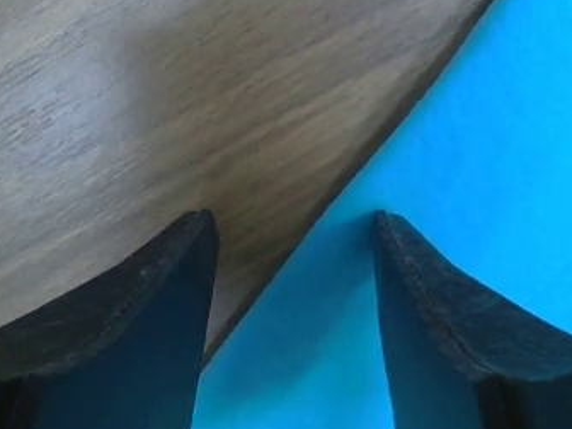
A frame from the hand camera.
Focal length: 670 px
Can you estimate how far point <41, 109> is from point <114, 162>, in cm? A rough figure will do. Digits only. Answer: 2
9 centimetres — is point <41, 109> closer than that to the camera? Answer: nope
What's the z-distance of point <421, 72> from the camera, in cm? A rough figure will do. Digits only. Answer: 15
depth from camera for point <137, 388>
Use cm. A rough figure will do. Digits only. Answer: 9
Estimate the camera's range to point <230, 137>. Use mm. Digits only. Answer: 148
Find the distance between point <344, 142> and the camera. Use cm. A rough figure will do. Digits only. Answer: 15
